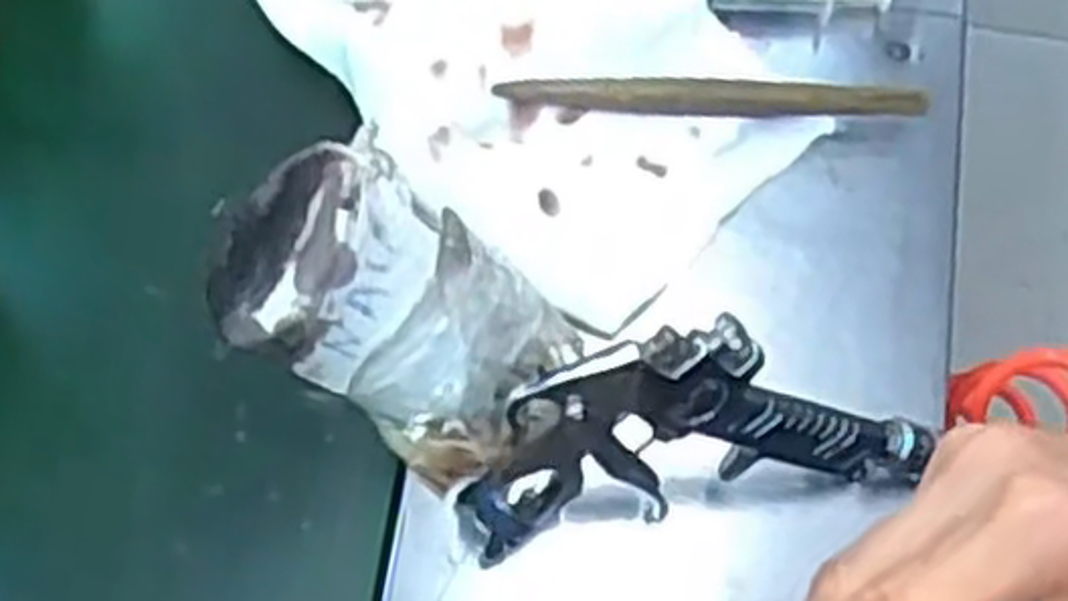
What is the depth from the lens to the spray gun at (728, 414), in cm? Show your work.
Edge pixels: (458, 518), (931, 432)
Real size across the line of sight ≈ 19.0 cm
Size in the image = √((931 - 458)² + (518 - 432)²) = 481 px
Focal length ≈ 1330 px
Depth = focal length · real size / size in the image = 1330 · 19.0 / 481 = 52.5 cm
